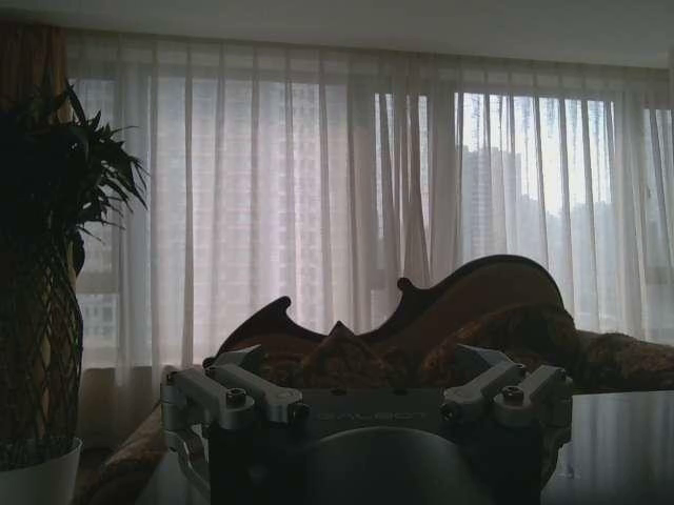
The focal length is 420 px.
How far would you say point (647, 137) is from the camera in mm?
2776

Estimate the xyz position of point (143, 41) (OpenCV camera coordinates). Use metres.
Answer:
(-1.094, -1.214, 2.319)

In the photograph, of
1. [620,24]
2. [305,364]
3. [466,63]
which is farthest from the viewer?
[466,63]

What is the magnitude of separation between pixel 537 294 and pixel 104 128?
200.8cm

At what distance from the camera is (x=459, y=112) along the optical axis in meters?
2.62

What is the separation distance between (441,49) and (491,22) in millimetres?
381

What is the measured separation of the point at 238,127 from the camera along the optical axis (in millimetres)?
2389

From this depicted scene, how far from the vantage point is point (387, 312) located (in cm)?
245.9

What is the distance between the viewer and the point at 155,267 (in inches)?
90.21

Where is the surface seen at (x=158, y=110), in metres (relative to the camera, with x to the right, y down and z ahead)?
(-1.013, -0.823, 2.330)

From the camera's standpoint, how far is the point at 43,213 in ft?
4.99

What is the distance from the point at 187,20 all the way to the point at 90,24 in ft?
1.72

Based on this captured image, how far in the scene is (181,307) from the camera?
2.30 metres

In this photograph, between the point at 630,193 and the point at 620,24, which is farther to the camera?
the point at 630,193

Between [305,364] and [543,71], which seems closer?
[305,364]

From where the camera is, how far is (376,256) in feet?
8.13

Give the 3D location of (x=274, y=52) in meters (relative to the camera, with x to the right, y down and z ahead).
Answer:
(-0.373, -1.207, 2.432)

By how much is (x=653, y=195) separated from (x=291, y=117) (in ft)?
8.09

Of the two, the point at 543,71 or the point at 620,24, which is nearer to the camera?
the point at 620,24

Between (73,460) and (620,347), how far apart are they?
210.9cm

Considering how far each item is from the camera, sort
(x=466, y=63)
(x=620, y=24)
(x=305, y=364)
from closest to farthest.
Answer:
1. (x=305, y=364)
2. (x=620, y=24)
3. (x=466, y=63)

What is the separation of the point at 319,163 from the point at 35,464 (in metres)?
1.91

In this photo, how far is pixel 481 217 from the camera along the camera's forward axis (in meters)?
2.61
